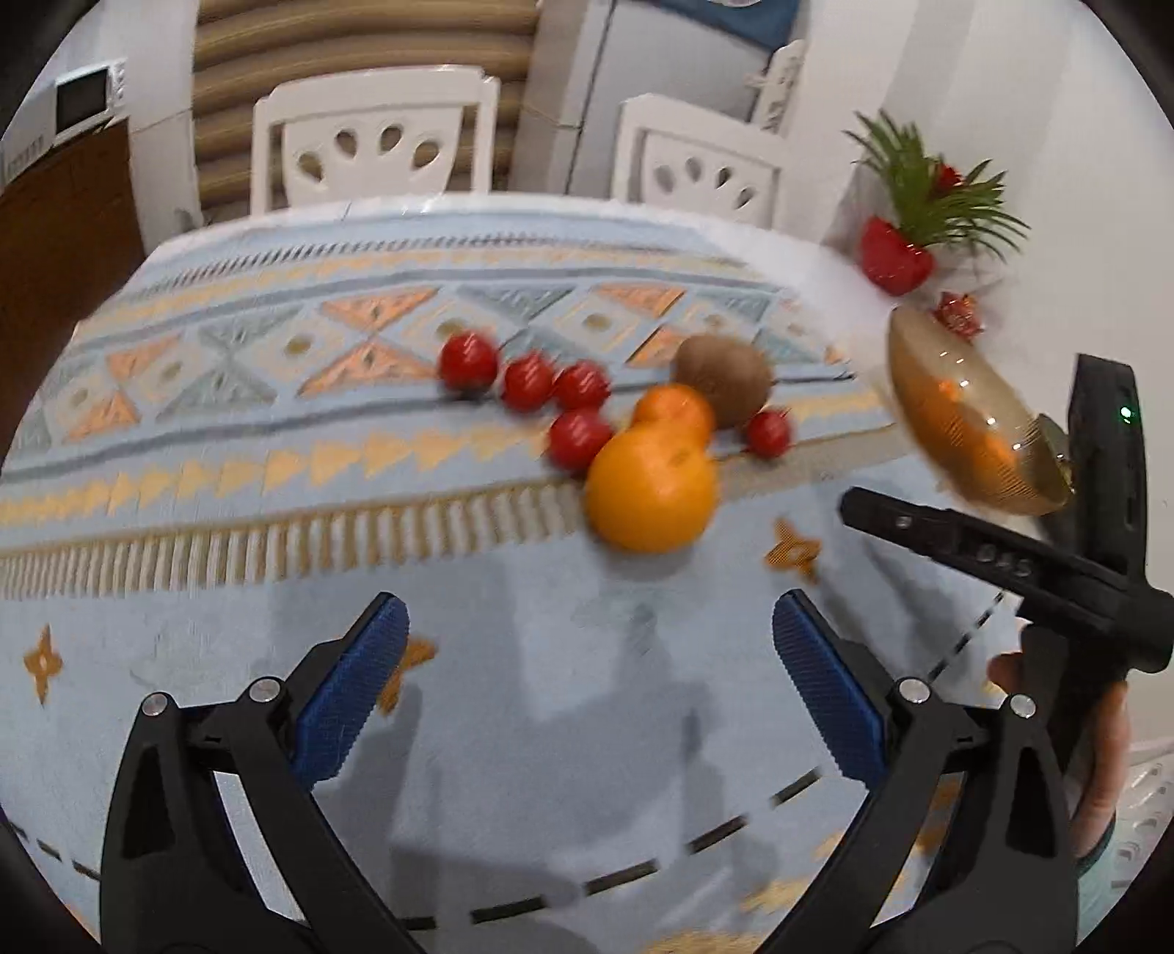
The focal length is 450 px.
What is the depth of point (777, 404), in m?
0.294
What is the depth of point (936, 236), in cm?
53.6
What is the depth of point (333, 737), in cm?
6.4
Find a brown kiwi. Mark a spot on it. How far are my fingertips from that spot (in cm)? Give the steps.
Where the fingertips would meet: at (586, 589), depth: about 13.1 cm
Brown kiwi: at (723, 380), depth: about 23.7 cm
Ahead = object depth - fingertip depth = 23.7 - 13.1 = 10.6 cm
Right of the fingertips: about 7.5 cm
Down from the fingertips: about -8.4 cm
Distance = sqrt(ahead^2 + right^2 + down^2) = sqrt(10.6^2 + 7.5^2 + (-8.4)^2) = 15.5 cm
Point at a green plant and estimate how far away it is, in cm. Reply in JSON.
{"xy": [920, 205], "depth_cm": 50.9}
